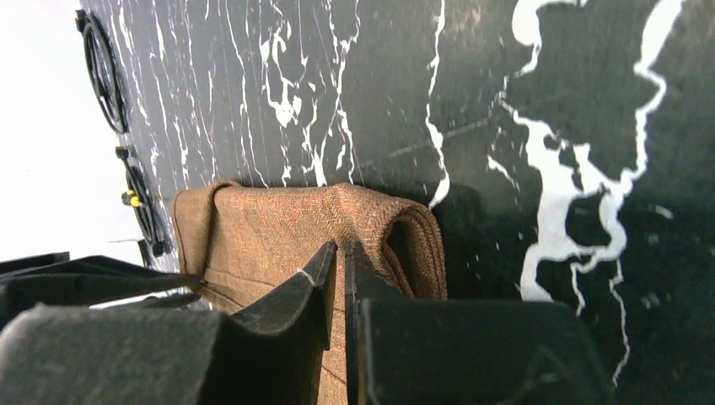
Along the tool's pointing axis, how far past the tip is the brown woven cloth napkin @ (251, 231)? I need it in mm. approx. 46 mm
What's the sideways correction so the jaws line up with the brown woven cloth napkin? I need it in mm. left: 55 mm
